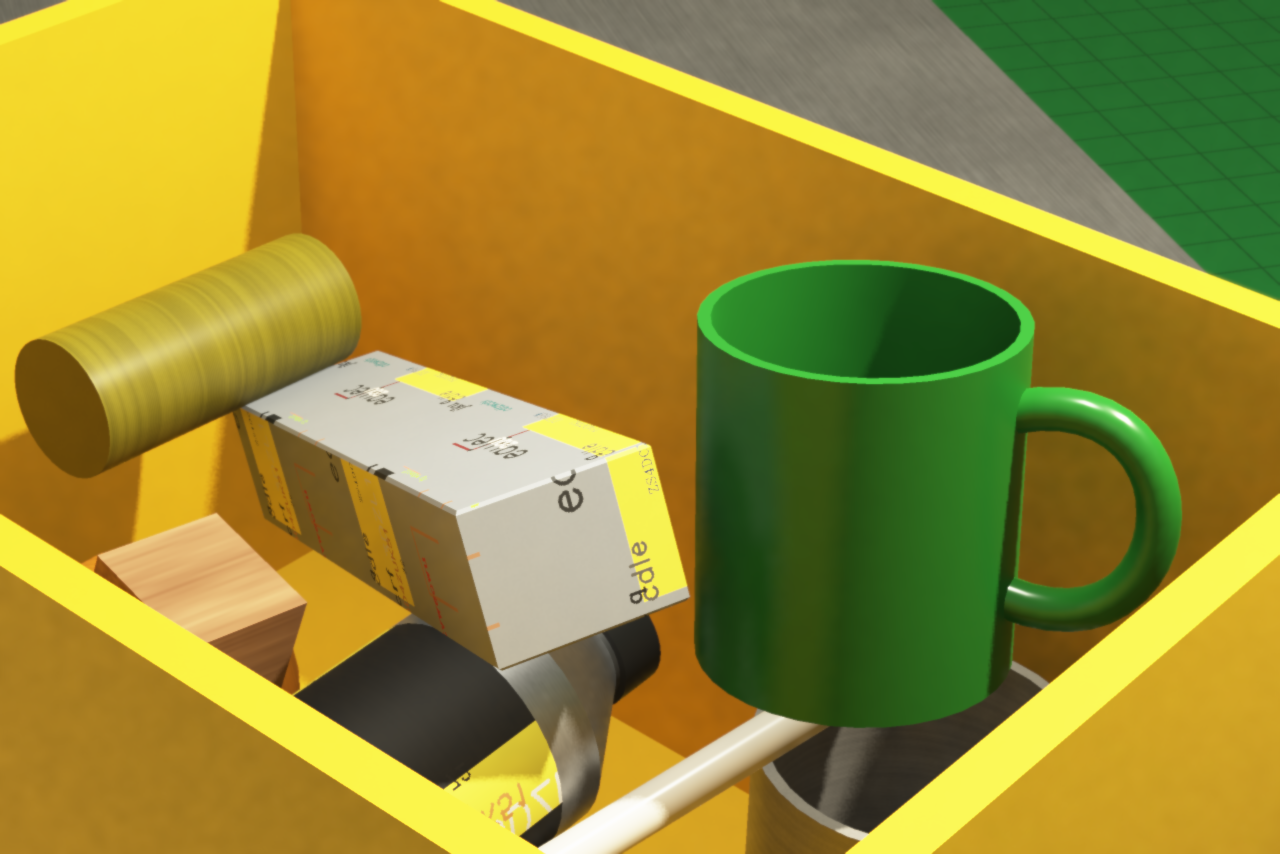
Estimate depth: the box at (466, 504). I need it in inches.
Answer:
21.2 inches
depth check: the cylinder at (186, 354) beyond the mug at (886, 492)?
Answer:
yes
Assess if pixel (1036, 129) is at a larger distance from the camera than pixel (675, 435).
Answer:
yes
Pixel (986, 451) closer than pixel (265, 366)?
Answer:
yes
Along the viewing direction, how far away is pixel (649, 633) (inches)?
Answer:
24.7 inches
Pixel (645, 645) and pixel (321, 52): how much farther off is the second one (inches)?
Answer:
5.4 inches
